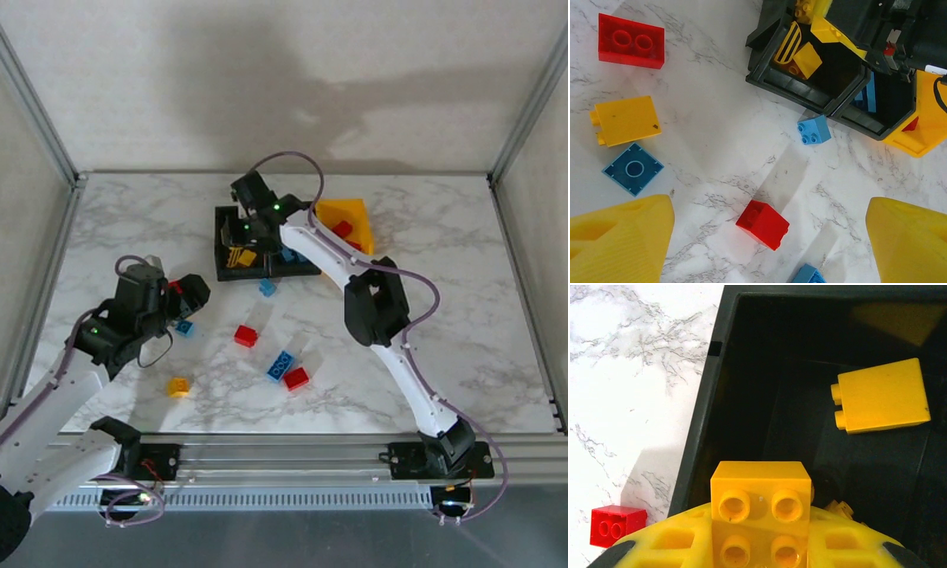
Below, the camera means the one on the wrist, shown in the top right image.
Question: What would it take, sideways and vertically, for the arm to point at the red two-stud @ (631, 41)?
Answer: left 0.116 meters, up 0.041 meters

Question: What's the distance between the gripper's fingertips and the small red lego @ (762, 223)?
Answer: roughly 0.154 meters

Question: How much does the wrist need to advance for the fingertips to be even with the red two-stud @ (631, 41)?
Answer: roughly 0.139 meters

